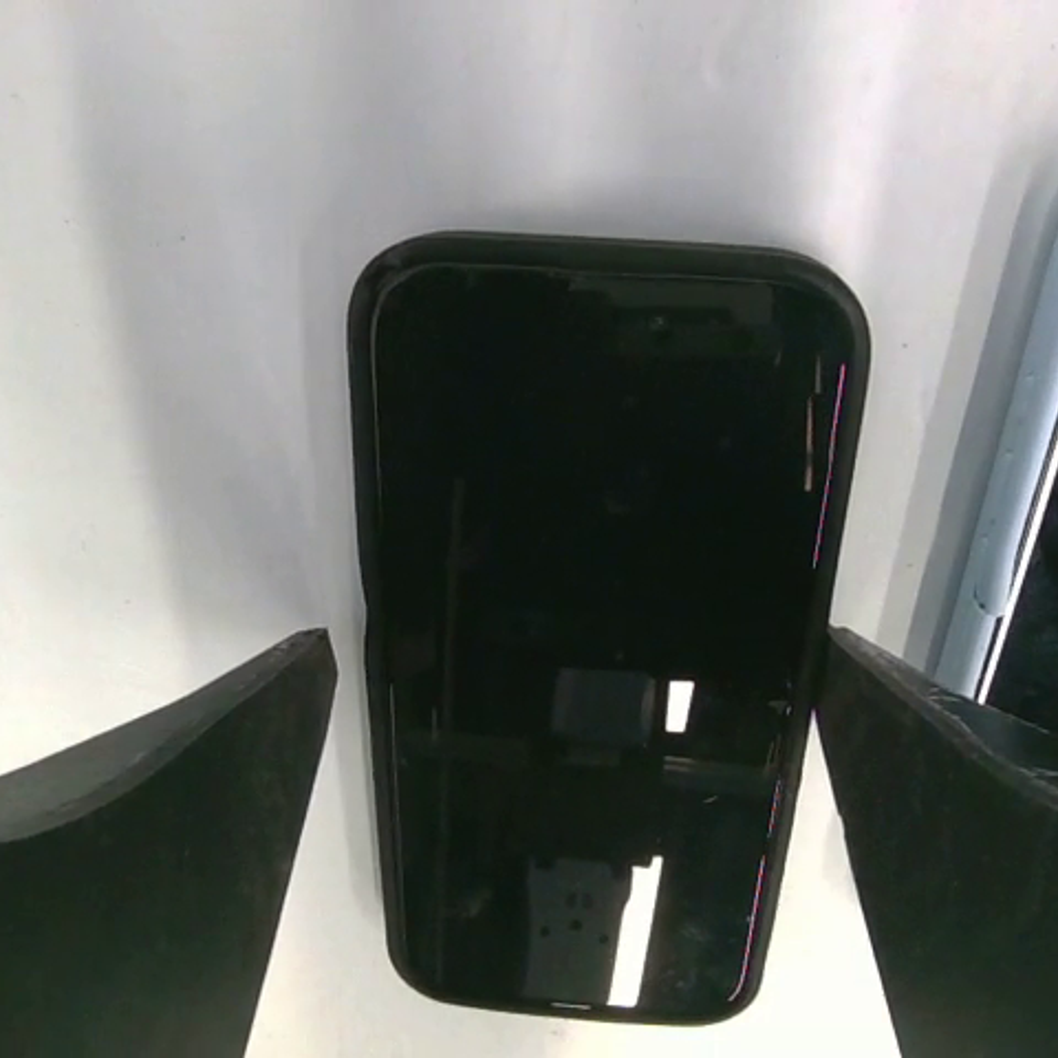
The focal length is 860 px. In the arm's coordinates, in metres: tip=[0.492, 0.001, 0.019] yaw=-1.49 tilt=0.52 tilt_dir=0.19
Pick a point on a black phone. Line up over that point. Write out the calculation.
Black phone: at (605, 430)
Going straight down, the gripper lands at: (569, 638)
Error right in the image ≈ 0.006 m
Error up in the image ≈ 0.039 m
Image right, in the arm's axes = (cos(yaw), sin(yaw)) = (cos(-1.49), sin(-1.49)) = (0.081, -0.997)
Image up, in the arm's axes = (-sin(yaw), cos(yaw)) = (0.997, 0.081)
Move = error right * image right + error up * image up = 0.006 * (0.081, -0.997) + 0.039 * (0.997, 0.081) = (0.039, -0.003) m
Goal = tip + move = (0.492, 0.001) + (0.039, -0.003) = (0.531, -0.002) m
Length of the move = sqrt(0.039^2 + (-0.003)^2) = 0.039 m
Lined up to begin with (within 0.02 m)? 0.039 >= 0.02, so no
